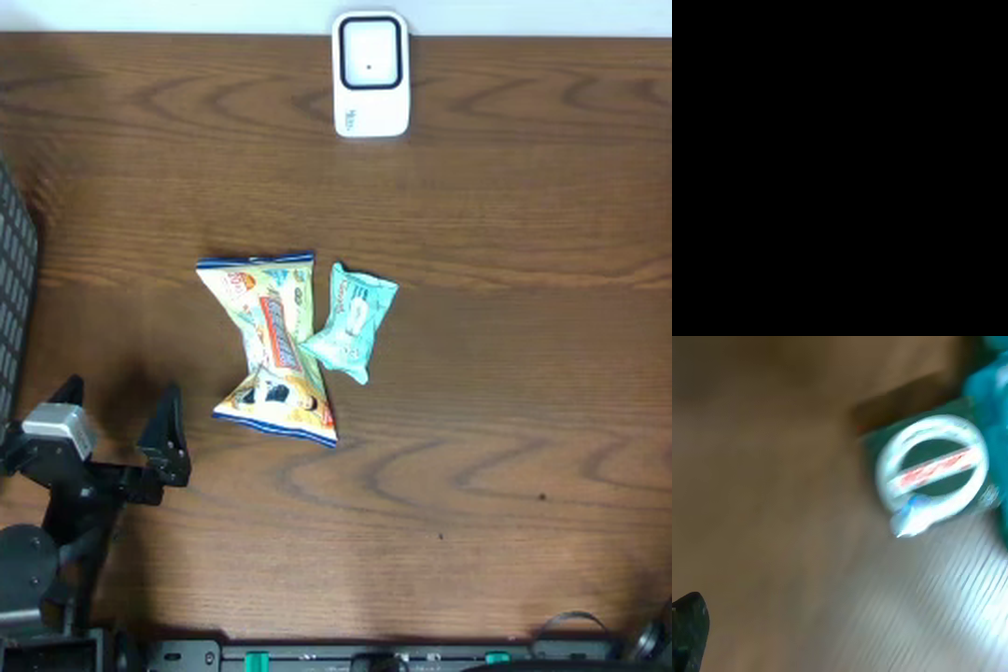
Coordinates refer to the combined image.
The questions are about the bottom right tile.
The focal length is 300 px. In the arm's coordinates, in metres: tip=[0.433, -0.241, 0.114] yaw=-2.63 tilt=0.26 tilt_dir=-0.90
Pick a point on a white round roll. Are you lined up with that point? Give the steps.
White round roll: at (932, 471)
Going straight down, the gripper lands at: (862, 525)
Offset right in the image: about 0.043 m
Offset up in the image: about 0.039 m
Image right, in the arm's axes = (cos(yaw), sin(yaw)) = (cos(-2.63), sin(-2.63)) = (-0.872, -0.490)
Image up, in the arm's axes = (-sin(yaw), cos(yaw)) = (0.490, -0.872)
Move = offset right * image right + offset up * image up = 0.043 * (-0.872, -0.490) + 0.039 * (0.490, -0.872) = (-0.018, -0.055) m
New position = tip + move = (0.433, -0.241) + (-0.018, -0.055) = (0.415, -0.296) m
Length of the move = sqrt((-0.018)^2 + (-0.055)^2) = 0.058 m
Lined up (within 0.02 m)? 0.058 >= 0.02, so no
